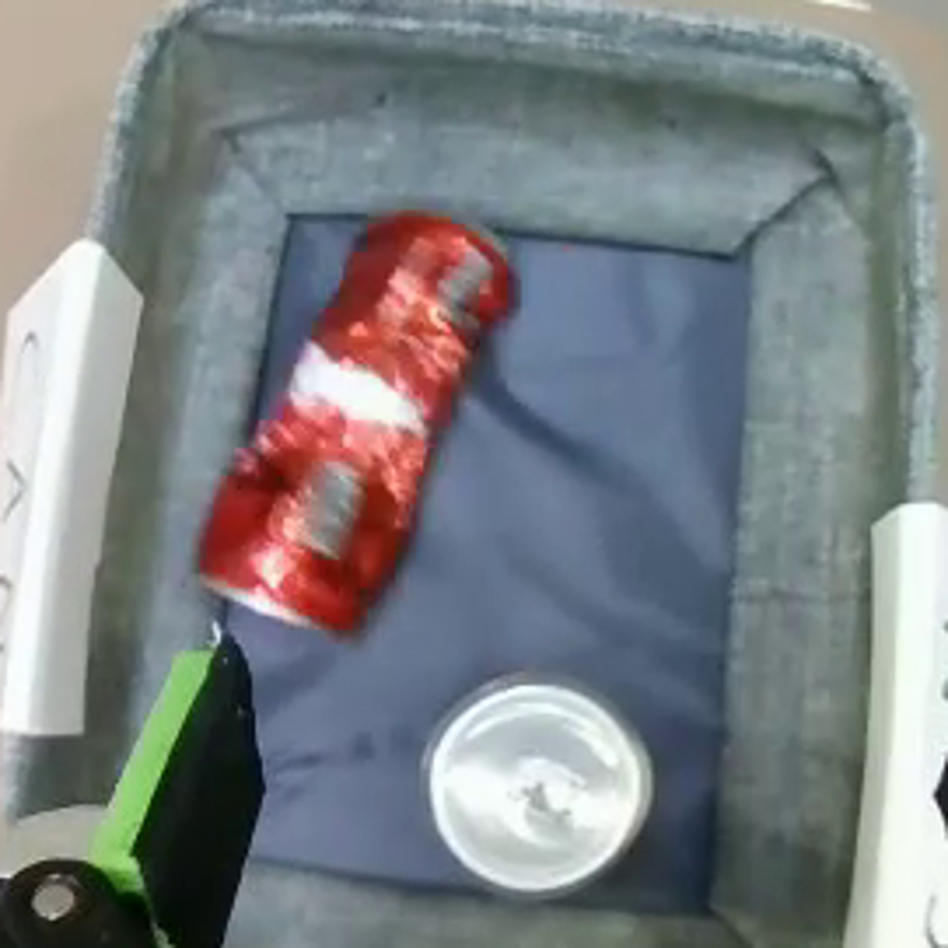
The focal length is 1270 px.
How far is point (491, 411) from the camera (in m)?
0.410
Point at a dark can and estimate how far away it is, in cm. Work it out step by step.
Location: (540, 788)
Edges: (461, 711), (614, 865)
Size in the image = sqrt((614 - 461)^2 + (865 - 711)^2) = 217 px
True size: about 5.0 cm
Depth = focal length * true size / size in the image = 1270 * 5.0 / 217 = 29.3 cm
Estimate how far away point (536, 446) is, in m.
0.408
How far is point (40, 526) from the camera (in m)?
0.303
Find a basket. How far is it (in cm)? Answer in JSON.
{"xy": [823, 404], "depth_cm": 38.9}
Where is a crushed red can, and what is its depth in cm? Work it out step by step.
Location: (351, 418)
Edges: (288, 384), (431, 450)
Size in the image = sqrt((431 - 288)^2 + (450 - 384)^2) = 157 px
True size: about 4.8 cm
Depth = focal length * true size / size in the image = 1270 * 4.8 / 157 = 38.8 cm
